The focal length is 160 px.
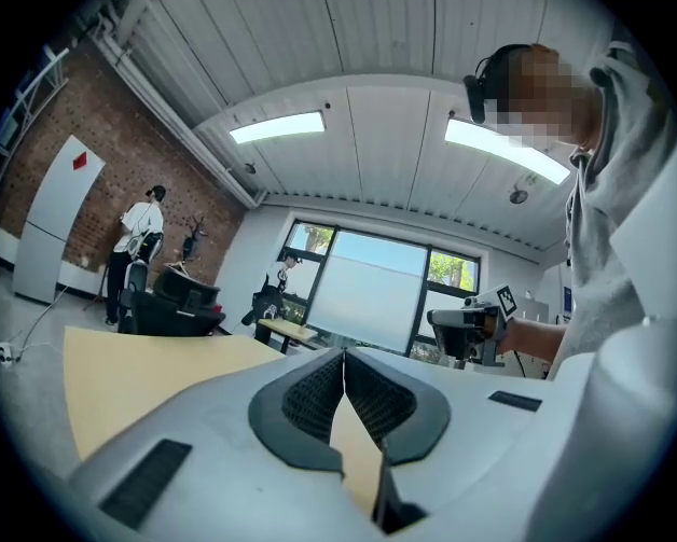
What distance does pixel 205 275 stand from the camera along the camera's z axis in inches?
108.06

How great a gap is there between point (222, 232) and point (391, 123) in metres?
3.398

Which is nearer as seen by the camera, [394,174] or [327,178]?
[394,174]

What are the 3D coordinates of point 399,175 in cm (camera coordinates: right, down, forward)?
(77.7, -123.1, 183.2)

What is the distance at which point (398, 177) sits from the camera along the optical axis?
1.869m

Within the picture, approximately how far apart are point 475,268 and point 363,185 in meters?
2.349

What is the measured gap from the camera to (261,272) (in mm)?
2841

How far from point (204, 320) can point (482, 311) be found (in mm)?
1107

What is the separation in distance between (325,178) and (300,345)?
2697 mm

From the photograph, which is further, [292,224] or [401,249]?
[292,224]

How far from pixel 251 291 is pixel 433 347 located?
10.540 ft

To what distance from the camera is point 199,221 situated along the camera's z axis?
230.6 cm

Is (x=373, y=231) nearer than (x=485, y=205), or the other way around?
(x=485, y=205)

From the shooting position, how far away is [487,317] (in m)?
0.220

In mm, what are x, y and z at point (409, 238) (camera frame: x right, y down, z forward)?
(1219, -559, 2652)

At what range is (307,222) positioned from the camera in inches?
127.74

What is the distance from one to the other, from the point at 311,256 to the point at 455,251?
2.609 metres

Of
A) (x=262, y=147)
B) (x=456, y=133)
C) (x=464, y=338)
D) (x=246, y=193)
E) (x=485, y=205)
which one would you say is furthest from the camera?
(x=246, y=193)

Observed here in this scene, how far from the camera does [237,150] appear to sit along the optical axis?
207.6 cm

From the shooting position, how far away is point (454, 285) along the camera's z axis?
2.362 meters

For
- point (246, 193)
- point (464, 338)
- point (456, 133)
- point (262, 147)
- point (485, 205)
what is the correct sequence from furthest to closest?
point (246, 193)
point (262, 147)
point (485, 205)
point (456, 133)
point (464, 338)

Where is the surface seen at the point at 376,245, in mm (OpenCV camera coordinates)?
(681, -461, 2834)

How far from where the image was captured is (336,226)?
3033 mm
